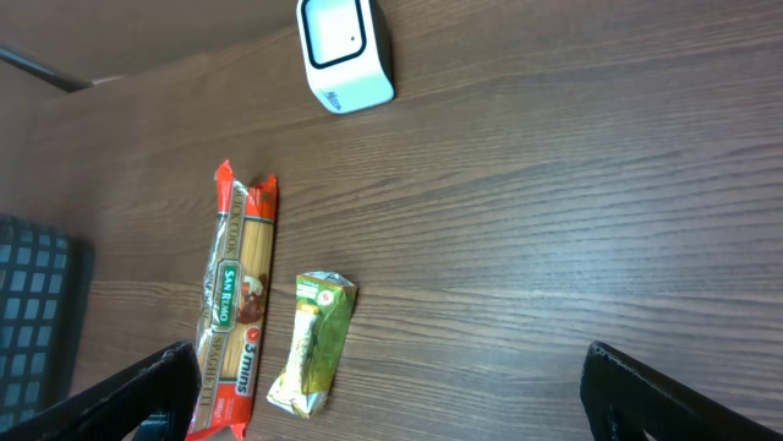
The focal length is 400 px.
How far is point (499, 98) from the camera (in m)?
0.41
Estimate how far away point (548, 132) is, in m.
0.38
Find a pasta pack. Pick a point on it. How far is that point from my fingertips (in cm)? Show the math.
Where the fingertips would meet: at (387, 364), depth ≈ 9.5 cm
Pasta pack: at (240, 251), depth ≈ 45.1 cm
Forward = object depth - fingertip depth = 45.1 - 9.5 = 35.6 cm
Right of the fingertips ≈ -16.8 cm
Down from the fingertips ≈ 0.3 cm
Distance = √(forward² + right² + down²) = √(35.6² + (-16.8)² + 0.3²) = 39.4 cm
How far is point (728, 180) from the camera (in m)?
0.31
